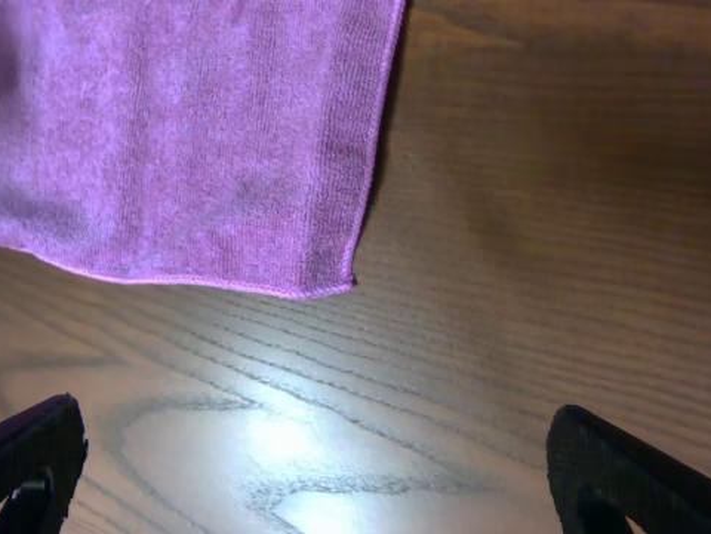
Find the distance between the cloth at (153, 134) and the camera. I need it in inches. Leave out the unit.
9.5
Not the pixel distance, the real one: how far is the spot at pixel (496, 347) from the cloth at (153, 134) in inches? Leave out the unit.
7.7
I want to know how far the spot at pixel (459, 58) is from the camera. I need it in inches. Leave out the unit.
8.1
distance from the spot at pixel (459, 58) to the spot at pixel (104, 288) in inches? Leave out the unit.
8.4
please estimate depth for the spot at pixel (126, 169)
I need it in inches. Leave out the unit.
9.6
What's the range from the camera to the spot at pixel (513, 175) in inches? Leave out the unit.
7.9
